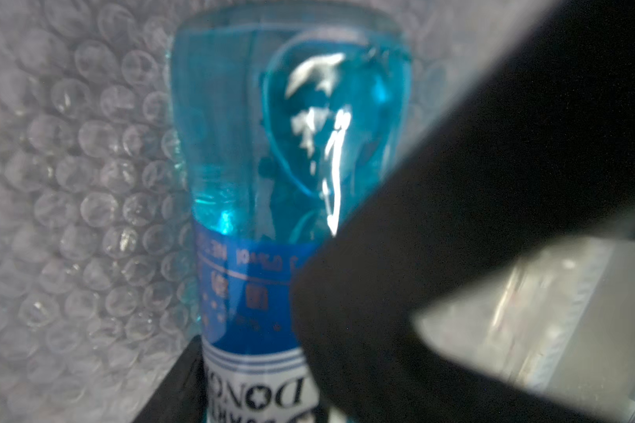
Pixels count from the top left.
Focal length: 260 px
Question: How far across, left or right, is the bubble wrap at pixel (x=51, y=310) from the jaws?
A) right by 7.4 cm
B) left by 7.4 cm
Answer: B

